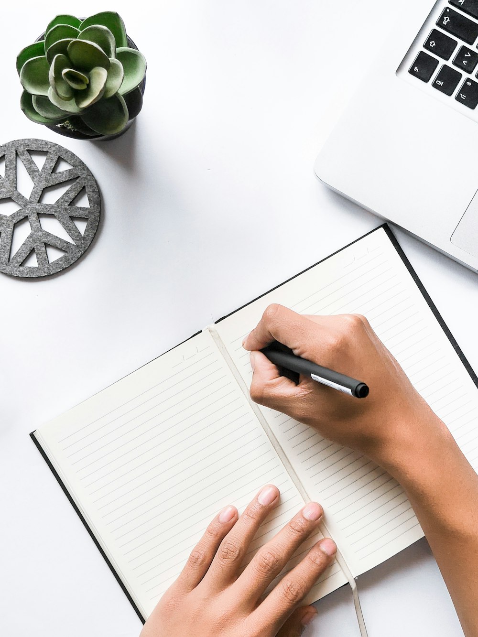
quick check: the white notebook page at 168,465 or the potted succulent closer to cam? The potted succulent, by the look of it.
From this vantage point, how far off is the black plant pot? 509 mm.
What is the depth value of the black pen? Around 510 mm.
Camera distance of the surface at 222,37? Maybe 605 mm.
What's the depth to the surface at 178,16? The camera is 603 mm from the surface at 178,16.
Estimate the distance between the camera and the surface at 108,490. The depth is 592 mm.
Can you measure the potted succulent at 83,76 to the black pen at 315,371? They're about 237 mm apart.
